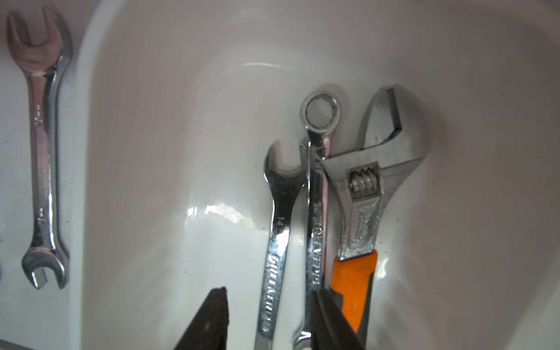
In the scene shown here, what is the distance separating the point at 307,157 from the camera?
0.462 feet

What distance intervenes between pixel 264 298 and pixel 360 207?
9.0cm

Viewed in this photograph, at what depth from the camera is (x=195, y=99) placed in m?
0.135

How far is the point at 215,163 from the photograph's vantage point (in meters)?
0.143

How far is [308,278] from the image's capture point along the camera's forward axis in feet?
0.512

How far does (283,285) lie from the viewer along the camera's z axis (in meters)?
0.162

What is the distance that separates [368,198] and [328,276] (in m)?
0.061

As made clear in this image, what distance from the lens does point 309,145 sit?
0.456 ft

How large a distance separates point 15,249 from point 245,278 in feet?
0.569

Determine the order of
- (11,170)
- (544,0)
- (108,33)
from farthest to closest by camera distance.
(11,170), (544,0), (108,33)

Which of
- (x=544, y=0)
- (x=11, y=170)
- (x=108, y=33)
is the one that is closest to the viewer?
(x=108, y=33)

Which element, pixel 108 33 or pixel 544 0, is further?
pixel 544 0

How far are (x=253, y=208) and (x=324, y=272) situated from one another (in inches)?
2.52

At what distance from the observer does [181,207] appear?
5.96 inches

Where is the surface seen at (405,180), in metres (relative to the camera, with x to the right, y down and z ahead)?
(0.077, 0.003, 0.142)

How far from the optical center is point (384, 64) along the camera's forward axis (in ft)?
0.415

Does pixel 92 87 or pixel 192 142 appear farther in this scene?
pixel 192 142

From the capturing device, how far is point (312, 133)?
13.6 cm

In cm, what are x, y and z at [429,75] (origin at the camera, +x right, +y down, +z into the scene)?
(8.2, -5.1, 12.7)

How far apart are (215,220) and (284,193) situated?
4.9cm

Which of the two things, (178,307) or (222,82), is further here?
(178,307)

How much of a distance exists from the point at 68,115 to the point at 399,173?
0.693ft

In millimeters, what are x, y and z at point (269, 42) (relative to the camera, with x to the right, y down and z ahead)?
(-6, -67, 124)
